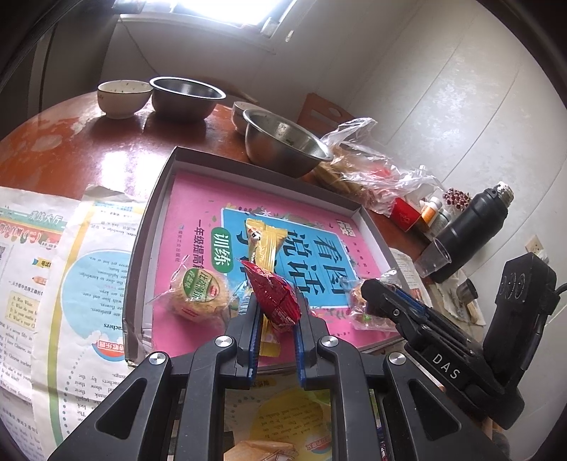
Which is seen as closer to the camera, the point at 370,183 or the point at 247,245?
the point at 247,245

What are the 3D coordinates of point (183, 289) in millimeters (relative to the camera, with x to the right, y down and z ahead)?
(-58, 28, 123)

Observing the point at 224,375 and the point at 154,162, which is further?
the point at 154,162

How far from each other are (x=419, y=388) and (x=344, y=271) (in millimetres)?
216

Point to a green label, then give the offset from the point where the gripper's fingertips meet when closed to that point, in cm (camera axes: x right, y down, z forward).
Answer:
(200, 293), offset (-4.9, -0.4, -0.2)

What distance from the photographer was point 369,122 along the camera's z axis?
1.046 ft

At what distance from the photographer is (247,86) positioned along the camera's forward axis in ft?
3.27

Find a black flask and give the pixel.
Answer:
[471, 227]

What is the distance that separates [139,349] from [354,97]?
1.61 metres

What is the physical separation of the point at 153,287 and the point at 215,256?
6.3cm

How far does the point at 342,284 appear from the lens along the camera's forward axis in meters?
0.24

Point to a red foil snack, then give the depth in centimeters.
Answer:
(275, 296), 9.8 centimeters

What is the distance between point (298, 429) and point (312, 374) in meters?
0.11

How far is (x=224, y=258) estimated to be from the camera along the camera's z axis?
7.42 inches

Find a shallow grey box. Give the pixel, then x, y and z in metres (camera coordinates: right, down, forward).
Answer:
(156, 213), at (-0.108, -0.026, 0.169)

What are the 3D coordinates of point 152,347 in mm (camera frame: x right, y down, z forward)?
(-80, 66, 110)

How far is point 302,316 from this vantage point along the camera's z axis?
0.10 m

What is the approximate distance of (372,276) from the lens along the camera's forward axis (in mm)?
283

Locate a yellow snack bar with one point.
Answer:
[266, 245]

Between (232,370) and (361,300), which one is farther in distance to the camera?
(361,300)

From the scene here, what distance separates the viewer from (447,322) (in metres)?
0.15

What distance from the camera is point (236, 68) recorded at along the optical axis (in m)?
0.90
